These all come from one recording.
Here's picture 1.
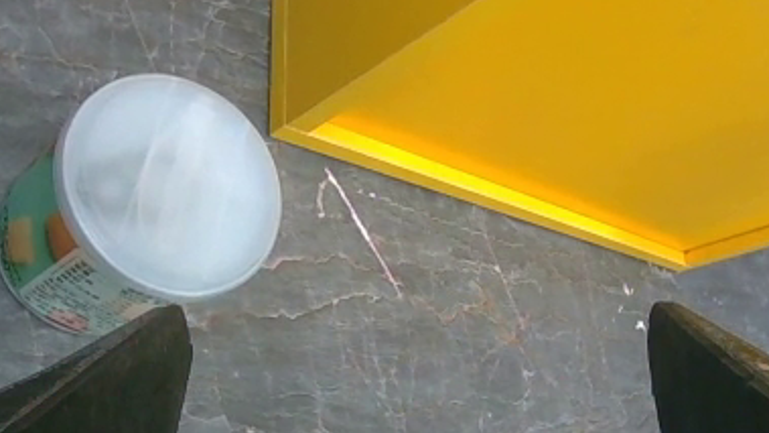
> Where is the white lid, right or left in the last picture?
left
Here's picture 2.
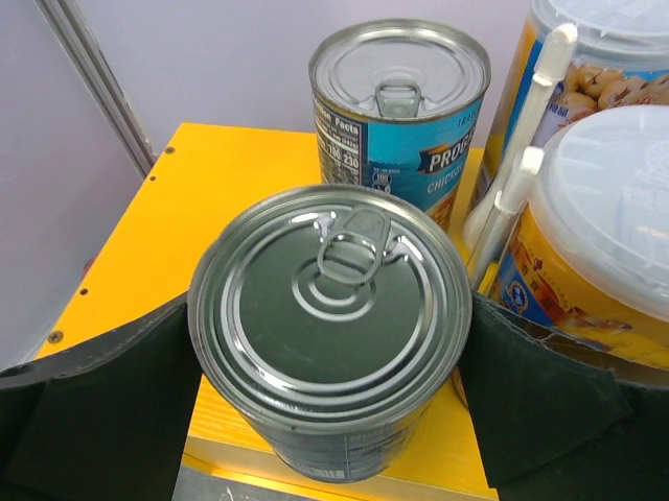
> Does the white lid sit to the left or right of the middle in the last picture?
right
